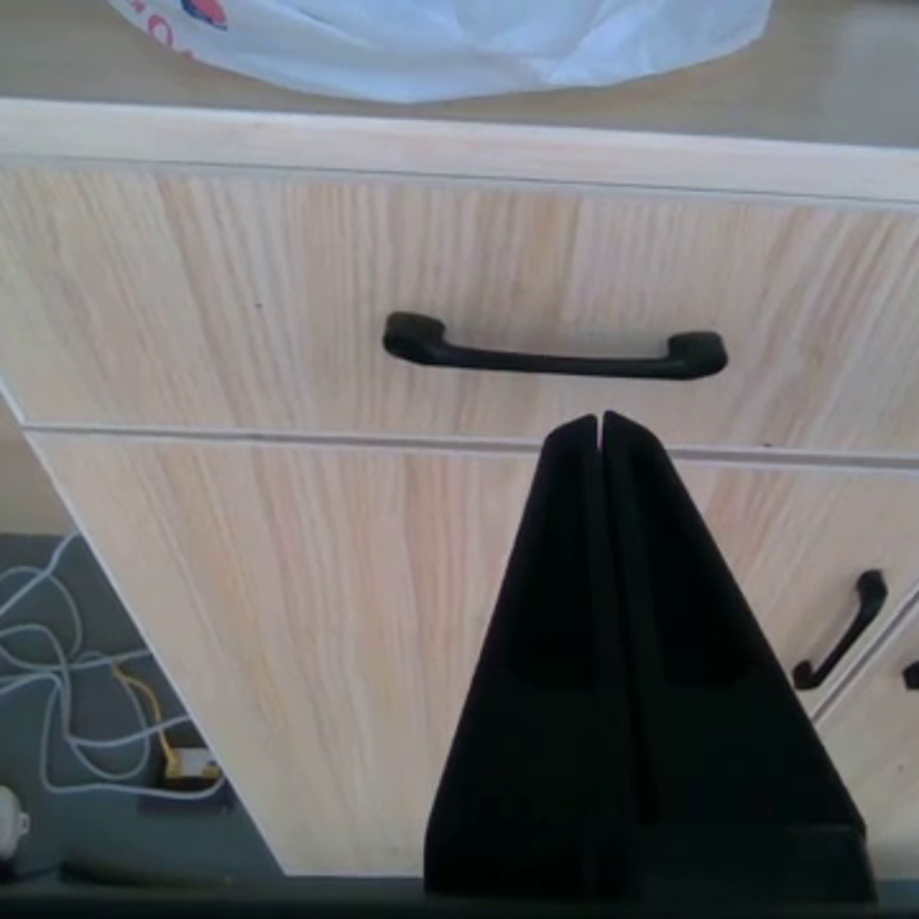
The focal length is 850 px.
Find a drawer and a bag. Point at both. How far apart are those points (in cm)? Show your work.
Drawer: at (179, 297), depth ≈ 26.6 cm
Bag: at (363, 49), depth ≈ 23.2 cm
Difference in the image plane ≈ 8.9 cm
Depth difference = 26.6 − 23.2 = 3.4 cm
Total distance = √(difference in the image plane² + depth difference²) = √(8.9² + 3.4²) = 9.5 cm
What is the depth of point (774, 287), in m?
0.267
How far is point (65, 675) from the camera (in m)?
1.090
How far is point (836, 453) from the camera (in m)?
0.334
